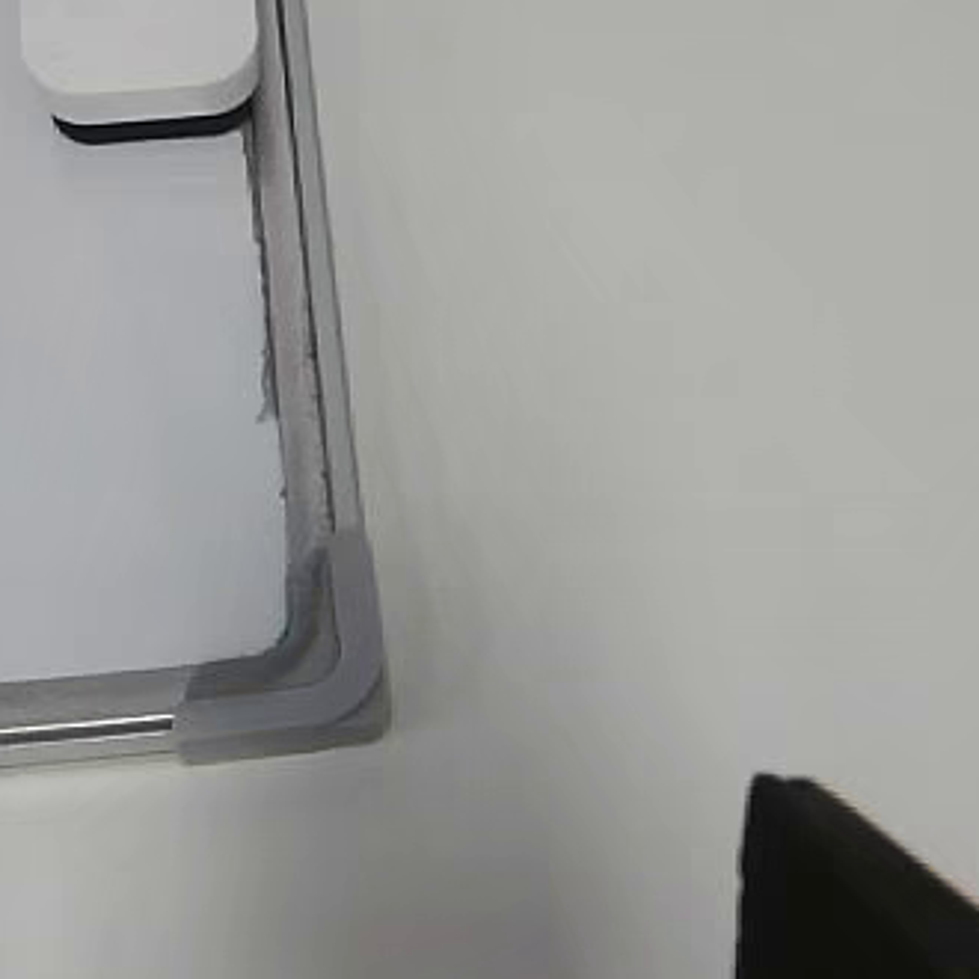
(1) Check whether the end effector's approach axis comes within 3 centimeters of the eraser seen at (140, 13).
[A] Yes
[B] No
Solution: B
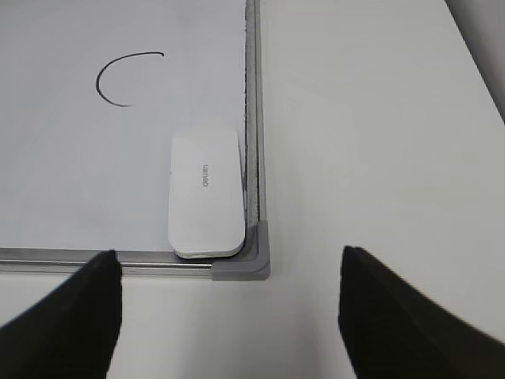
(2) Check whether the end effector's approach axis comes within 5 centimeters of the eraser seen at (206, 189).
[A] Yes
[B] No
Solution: B
